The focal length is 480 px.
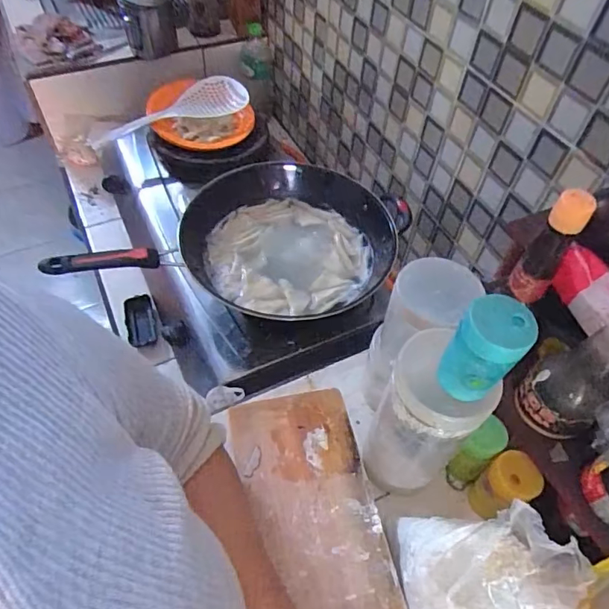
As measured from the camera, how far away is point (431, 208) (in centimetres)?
85.1

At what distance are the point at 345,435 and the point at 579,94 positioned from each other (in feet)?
1.50

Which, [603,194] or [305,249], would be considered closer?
[603,194]

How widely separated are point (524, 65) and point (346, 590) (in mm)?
619

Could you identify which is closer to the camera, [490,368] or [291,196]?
[490,368]

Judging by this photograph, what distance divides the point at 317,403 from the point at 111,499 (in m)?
0.33

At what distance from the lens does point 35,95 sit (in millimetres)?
1084

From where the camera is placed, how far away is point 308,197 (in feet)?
2.86

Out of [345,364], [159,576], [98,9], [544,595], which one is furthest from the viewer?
[98,9]

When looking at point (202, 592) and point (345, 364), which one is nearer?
point (202, 592)

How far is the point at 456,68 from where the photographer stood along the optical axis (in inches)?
27.21

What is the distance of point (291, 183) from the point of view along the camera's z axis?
0.87 meters

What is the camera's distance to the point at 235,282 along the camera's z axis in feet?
2.48

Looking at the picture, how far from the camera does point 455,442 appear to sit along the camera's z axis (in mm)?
491

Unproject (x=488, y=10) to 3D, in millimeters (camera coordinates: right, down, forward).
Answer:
(237, -380, 617)

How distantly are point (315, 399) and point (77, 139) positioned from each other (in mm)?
948

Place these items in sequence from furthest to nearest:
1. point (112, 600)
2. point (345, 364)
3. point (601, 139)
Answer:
point (345, 364), point (601, 139), point (112, 600)

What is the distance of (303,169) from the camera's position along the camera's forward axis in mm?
874

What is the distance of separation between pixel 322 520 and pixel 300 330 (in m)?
0.35

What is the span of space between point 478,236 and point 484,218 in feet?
0.11

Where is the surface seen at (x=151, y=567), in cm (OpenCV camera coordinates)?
(-7.6, 13.1, 23.8)

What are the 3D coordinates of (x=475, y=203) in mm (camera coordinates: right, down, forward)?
(264, -156, 736)

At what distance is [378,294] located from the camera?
0.82 metres
